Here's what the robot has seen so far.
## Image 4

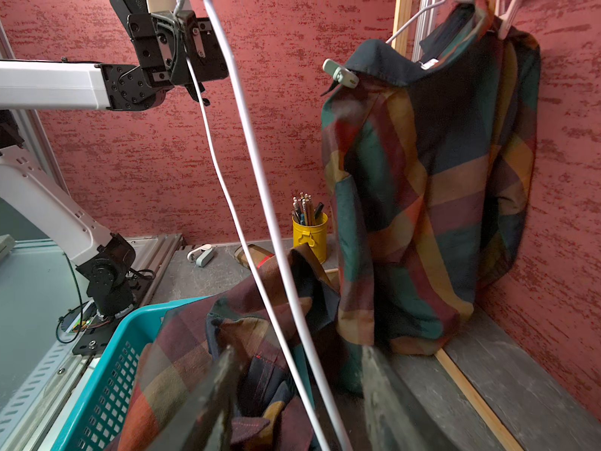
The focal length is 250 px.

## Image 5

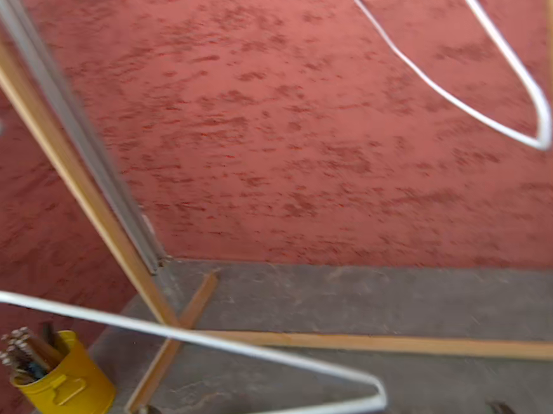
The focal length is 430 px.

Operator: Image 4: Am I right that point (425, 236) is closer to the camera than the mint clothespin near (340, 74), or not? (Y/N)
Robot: N
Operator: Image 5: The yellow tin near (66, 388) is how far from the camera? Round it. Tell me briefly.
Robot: 0.65 m, roughly.
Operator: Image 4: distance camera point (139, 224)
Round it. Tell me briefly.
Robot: Approximately 0.79 m.
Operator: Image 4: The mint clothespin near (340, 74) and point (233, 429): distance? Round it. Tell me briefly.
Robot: About 0.35 m, straight-line.
